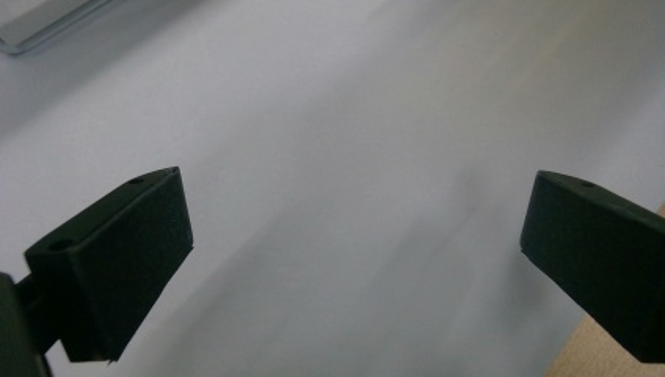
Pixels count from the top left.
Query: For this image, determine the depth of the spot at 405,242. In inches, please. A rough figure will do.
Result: 5
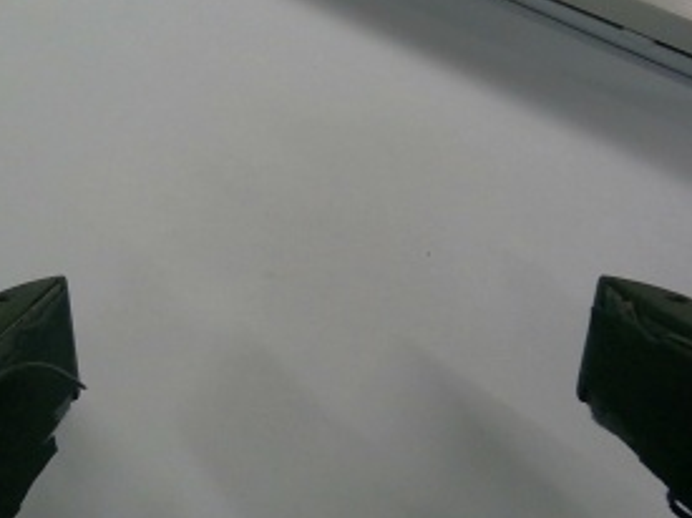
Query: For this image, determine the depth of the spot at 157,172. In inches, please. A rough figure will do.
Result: 6
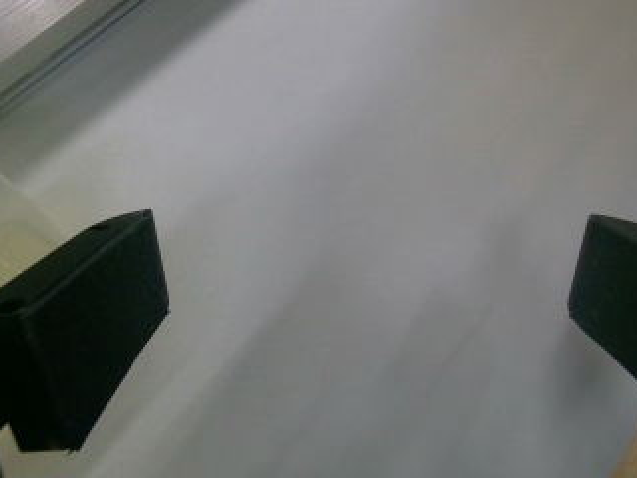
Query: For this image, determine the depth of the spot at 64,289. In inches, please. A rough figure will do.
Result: 3
